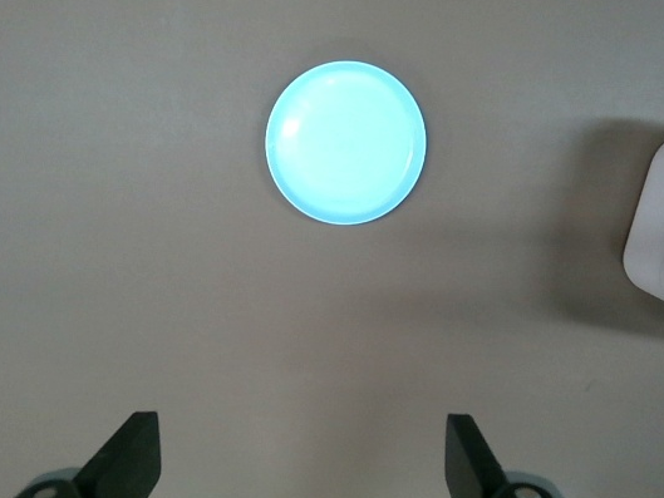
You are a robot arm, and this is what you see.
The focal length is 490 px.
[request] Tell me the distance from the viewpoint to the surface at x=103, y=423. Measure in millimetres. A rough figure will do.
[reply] 649
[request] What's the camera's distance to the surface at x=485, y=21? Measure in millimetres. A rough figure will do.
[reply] 560
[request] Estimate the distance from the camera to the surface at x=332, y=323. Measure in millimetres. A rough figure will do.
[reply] 623
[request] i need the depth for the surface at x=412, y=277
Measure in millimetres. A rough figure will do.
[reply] 612
